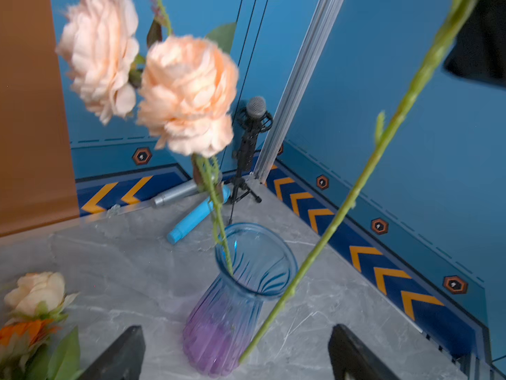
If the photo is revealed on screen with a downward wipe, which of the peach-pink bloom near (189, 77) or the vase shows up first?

the peach-pink bloom

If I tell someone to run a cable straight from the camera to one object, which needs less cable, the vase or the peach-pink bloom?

the peach-pink bloom

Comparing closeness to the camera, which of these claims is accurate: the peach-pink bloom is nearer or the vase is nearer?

the peach-pink bloom is nearer

